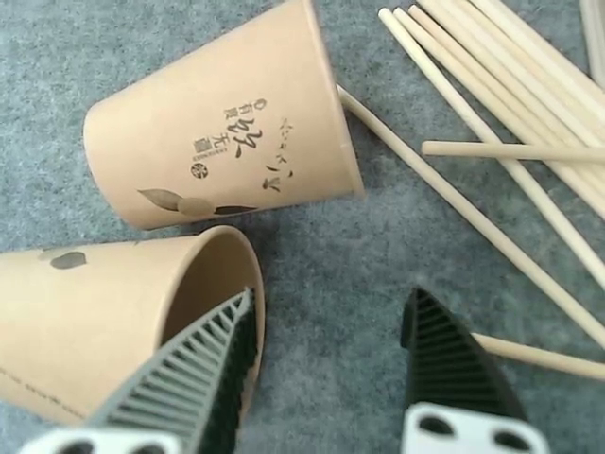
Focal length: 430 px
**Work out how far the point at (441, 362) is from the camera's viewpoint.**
0.097 meters.

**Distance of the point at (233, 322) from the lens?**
0.111 meters.

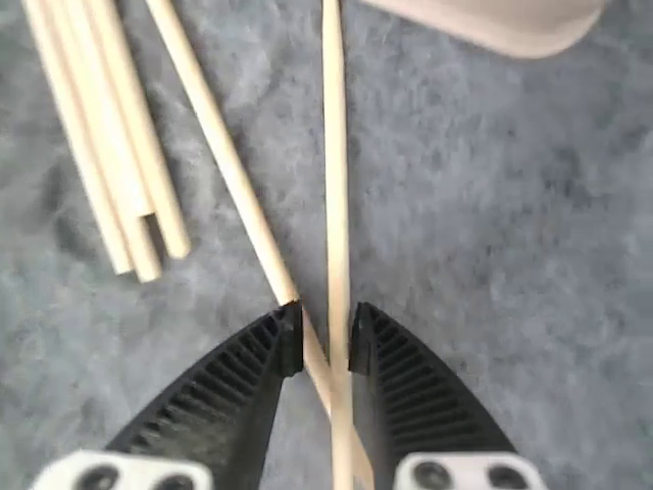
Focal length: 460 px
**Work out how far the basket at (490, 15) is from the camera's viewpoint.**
0.128 meters.

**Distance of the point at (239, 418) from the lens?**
0.088 meters.

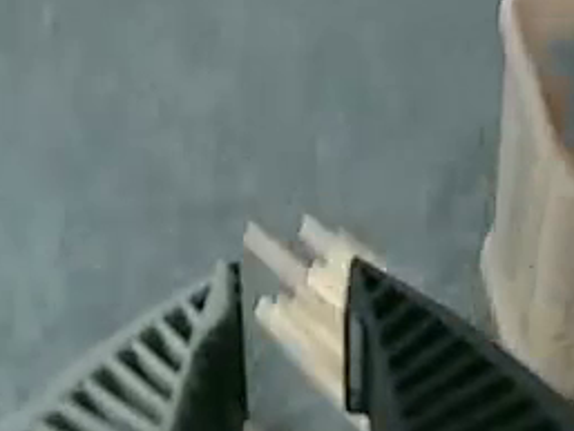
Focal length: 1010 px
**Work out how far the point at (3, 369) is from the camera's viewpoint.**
0.395 meters.

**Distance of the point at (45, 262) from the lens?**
0.413 meters.

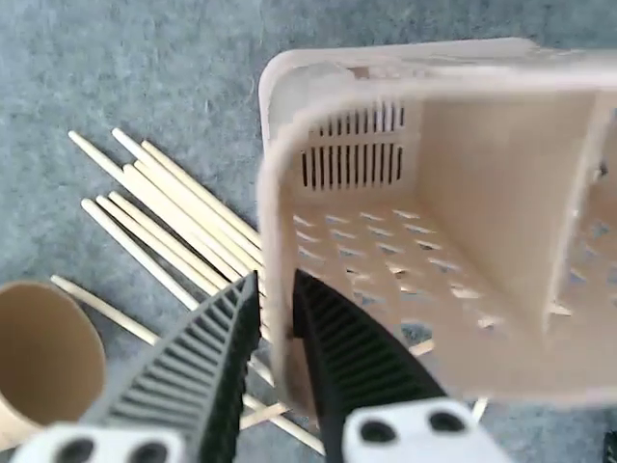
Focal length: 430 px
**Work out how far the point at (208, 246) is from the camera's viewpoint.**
0.238 meters.

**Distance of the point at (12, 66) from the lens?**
0.228 meters.

